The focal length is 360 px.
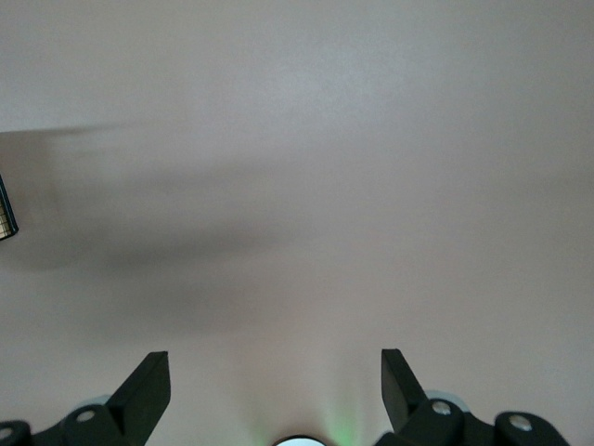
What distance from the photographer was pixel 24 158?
549mm

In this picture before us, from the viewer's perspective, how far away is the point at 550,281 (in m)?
0.659

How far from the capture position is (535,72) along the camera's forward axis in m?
0.557

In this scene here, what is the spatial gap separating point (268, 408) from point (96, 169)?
1.758 ft

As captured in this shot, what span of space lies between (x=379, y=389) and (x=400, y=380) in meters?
0.655

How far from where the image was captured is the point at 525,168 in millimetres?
598

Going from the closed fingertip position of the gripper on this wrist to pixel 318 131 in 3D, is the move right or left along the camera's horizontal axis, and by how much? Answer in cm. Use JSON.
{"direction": "right", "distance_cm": 4.1}

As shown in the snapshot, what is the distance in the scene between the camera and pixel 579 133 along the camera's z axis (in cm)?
58.6

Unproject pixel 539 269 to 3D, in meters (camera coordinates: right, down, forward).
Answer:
(0.440, 0.083, 0.651)

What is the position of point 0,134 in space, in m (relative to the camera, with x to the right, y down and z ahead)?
(-0.451, -0.136, 0.538)

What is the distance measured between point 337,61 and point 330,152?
0.135 m

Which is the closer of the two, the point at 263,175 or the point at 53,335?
the point at 263,175

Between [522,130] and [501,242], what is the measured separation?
0.191m

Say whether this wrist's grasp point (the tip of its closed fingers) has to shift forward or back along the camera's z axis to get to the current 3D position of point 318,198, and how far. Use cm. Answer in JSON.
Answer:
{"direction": "forward", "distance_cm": 42.9}

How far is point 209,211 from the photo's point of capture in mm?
588

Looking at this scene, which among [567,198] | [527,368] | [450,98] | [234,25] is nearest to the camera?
[234,25]

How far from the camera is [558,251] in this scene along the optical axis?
64.3 centimetres

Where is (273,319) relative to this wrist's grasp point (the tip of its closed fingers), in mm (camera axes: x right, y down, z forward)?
(-36, 111, 485)

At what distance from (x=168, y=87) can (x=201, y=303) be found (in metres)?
0.358

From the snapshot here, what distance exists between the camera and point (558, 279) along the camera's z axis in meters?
0.659

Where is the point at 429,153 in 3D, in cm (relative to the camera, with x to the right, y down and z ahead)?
(21.1, -11.5, 58.3)

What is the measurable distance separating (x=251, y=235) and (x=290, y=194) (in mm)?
94

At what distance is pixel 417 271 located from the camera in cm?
63.8

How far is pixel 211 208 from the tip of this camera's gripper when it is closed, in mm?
453

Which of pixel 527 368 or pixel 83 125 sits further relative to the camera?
pixel 527 368

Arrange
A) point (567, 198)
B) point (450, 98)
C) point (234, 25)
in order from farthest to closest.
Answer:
point (567, 198) → point (450, 98) → point (234, 25)
